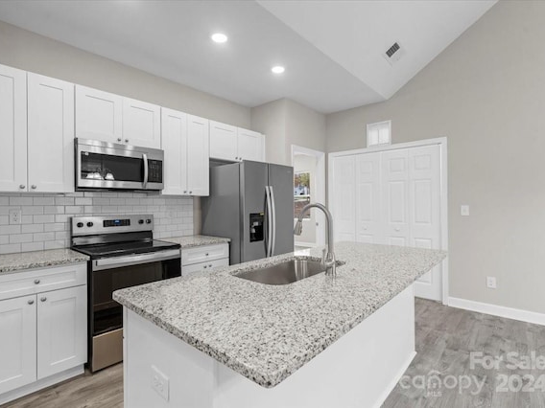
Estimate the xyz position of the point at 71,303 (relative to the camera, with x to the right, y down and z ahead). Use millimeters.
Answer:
(-1439, 711, 2132)

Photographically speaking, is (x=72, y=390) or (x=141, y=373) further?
(x=72, y=390)

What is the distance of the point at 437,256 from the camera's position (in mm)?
2093

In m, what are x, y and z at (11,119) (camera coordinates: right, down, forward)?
(-1.84, -0.60, 2.09)

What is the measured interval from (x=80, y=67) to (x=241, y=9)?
1.62 metres

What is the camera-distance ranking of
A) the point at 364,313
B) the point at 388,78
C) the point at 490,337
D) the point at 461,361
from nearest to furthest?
the point at 364,313, the point at 461,361, the point at 490,337, the point at 388,78

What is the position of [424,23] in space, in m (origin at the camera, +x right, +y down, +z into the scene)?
(1.62, -1.93, 3.31)

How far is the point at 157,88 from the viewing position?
3.33 meters

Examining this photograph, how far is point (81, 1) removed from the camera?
2.13m

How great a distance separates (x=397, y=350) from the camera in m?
2.14

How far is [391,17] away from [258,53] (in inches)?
52.5

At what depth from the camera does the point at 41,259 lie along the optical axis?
208 centimetres

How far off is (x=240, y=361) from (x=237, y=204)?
2546mm

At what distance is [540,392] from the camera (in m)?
2.15

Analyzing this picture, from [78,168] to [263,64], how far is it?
6.58 ft

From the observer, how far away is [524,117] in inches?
134

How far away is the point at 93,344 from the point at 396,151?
4.05 m

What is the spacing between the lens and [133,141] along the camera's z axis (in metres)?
2.78

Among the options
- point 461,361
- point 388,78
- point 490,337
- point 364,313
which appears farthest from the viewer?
point 388,78

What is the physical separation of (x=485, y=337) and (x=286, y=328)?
9.97 ft

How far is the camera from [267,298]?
1169 mm

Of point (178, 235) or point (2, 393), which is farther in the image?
point (178, 235)

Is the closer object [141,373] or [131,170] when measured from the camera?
[141,373]
